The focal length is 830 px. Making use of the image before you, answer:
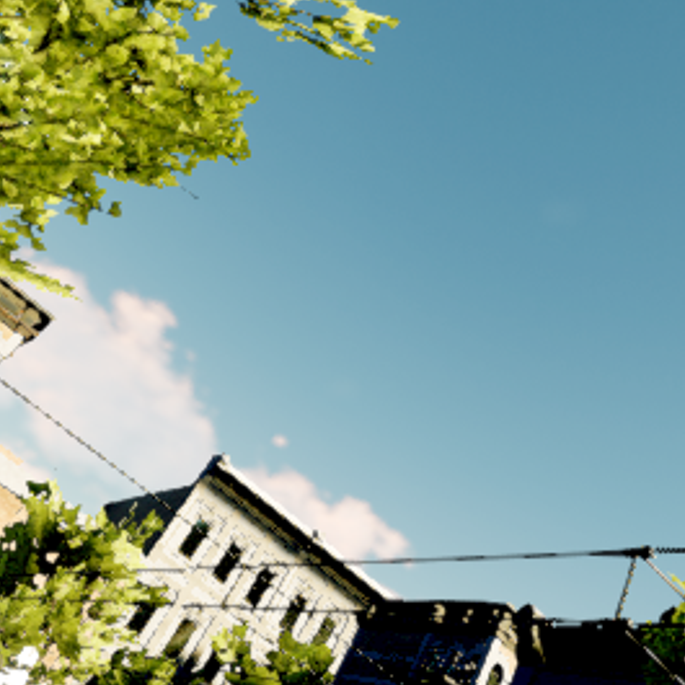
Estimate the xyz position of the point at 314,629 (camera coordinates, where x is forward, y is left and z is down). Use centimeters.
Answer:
(3313, 81, 1115)

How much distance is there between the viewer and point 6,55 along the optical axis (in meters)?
4.72

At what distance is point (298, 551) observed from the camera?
109 feet

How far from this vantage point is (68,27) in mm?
5367

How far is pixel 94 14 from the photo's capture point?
210 inches

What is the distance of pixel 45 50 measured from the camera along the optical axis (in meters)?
5.45

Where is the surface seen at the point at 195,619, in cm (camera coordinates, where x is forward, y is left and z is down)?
(3072, 495, 979)

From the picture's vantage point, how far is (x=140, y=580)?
2875cm

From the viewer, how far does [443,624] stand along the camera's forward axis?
2674 centimetres

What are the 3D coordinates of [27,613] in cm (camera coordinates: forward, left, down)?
(1913, 663, 584)

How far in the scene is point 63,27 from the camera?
211 inches

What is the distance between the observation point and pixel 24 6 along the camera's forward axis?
524 cm
